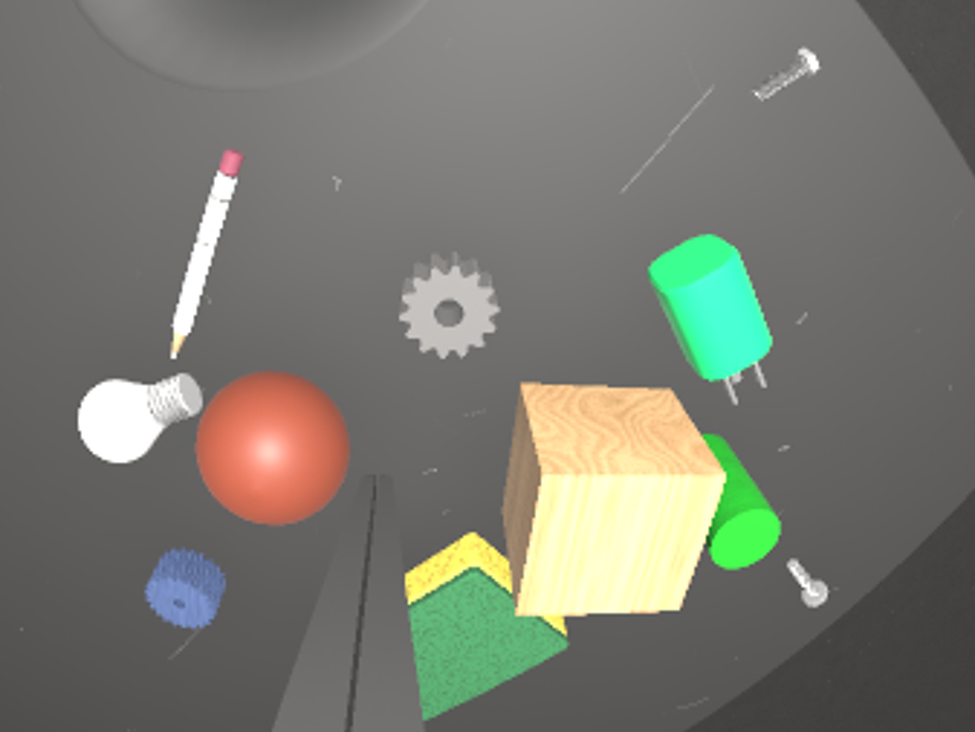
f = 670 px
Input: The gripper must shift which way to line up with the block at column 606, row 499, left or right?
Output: Right
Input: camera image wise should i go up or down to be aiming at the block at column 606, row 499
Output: Down
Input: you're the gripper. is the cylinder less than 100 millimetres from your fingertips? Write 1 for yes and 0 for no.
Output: 0
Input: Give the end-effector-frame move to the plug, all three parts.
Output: Right: 104 millimetres, up: 0 millimetres, forward: 86 millimetres
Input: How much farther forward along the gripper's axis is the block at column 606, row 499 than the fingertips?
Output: 57 millimetres
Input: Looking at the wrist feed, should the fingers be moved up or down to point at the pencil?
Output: Up
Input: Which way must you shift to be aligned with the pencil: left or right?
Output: Left
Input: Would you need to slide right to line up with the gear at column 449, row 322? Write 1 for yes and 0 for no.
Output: 1
